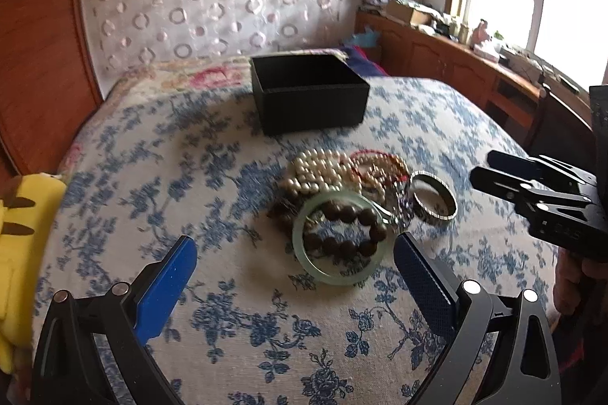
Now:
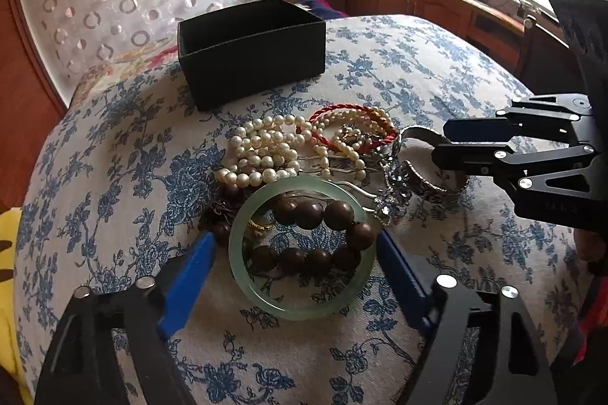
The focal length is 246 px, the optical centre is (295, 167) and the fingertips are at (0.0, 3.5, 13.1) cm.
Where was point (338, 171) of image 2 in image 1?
[366, 194]
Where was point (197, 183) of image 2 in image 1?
[262, 187]
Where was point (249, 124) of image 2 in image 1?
[308, 152]
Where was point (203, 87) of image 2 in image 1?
[273, 118]
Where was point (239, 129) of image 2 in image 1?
[301, 154]
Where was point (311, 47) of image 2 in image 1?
[357, 104]
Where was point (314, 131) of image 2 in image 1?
[352, 165]
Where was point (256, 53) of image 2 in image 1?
[318, 101]
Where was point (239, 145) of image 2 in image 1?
[301, 165]
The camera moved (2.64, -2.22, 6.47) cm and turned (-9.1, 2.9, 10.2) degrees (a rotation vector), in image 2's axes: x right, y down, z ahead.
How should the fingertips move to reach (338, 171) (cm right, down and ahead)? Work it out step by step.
Match in image 1: (366, 194)
Lens distortion: small
With the camera's turn undone = (366, 194) rotated by (9.1, -2.9, -10.2) degrees = (353, 143)
Disparity in y = 143 − 171 = -28 px
Pixels from centre = 143 − 167 = -24 px
Depth = (focal length × move down − pixels from centre × move ahead) / disparity = (246 × (-2.22) − (-24) × 6.47) / (-28) = (-546.12 − (-155.28)) / (-28) = -390.84 / (-28) = 14.0 cm
Right of the camera = (x − centre x) × depth / focal length = (338 − 295) × 14.0 / 246 = 2.4 cm
Down from the camera = (y − centre y) × depth / focal length = (171 − 167) × 14.0 / 246 = 0.2 cm
Offset = (right, down, depth) − fingertips = (2.4, 0.2, 14.0) − (0.0, 3.5, 13.1) = (2.4, -3.3, 0.9) cm
Between the fingers? no
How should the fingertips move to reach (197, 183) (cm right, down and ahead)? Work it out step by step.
Match in image 1: (262, 187)
Lens distortion: too large to triangulate
Estimated depth ≈ 15.8 cm
Right of the camera ≈ -6.7 cm
Down from the camera ≈ 1.1 cm
Offset = (right, down, depth) − fingertips = (-6.7, 1.1, 15.8) − (0.0, 3.5, 13.1) = (-6.7, -2.4, 2.7) cm
Between the fingers? no
